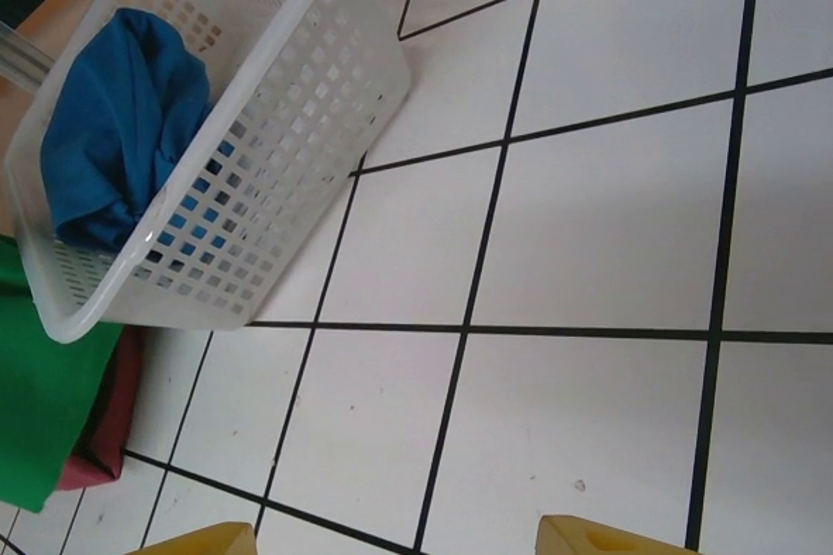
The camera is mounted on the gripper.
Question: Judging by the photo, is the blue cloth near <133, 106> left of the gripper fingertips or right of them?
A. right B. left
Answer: B

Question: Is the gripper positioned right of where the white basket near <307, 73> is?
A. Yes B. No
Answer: A

